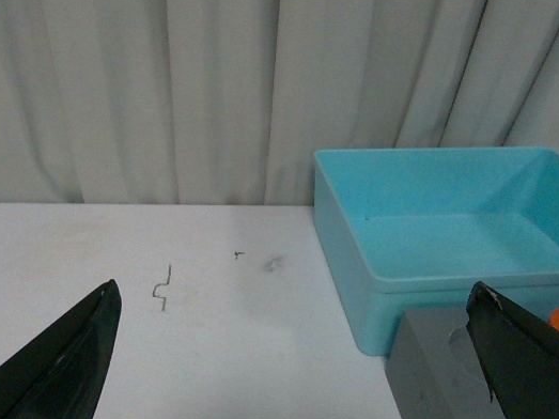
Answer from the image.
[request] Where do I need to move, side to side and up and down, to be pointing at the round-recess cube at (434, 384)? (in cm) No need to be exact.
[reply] right by 12 cm, then down by 18 cm
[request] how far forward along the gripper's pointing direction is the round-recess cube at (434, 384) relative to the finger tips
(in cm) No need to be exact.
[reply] 10 cm
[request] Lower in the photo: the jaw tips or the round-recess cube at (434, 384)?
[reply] the round-recess cube at (434, 384)
